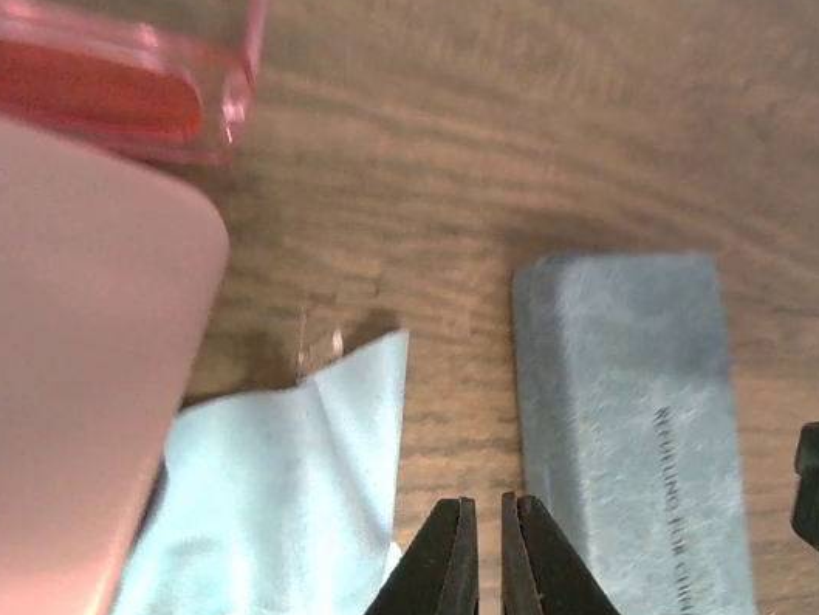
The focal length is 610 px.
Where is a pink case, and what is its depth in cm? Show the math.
Location: (106, 251)
Edge pixels: (106, 155), (106, 614)
Apparent size = 614 − 155 = 459 px
Actual size ≈ 9.5 cm
Distance = focal length × actual size / apparent size = 610 × 9.5 / 459 = 12.6 cm
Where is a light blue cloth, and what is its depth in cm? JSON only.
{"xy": [265, 550], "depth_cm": 15.6}
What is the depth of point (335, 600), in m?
0.16
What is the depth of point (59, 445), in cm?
11.9
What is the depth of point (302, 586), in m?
0.16
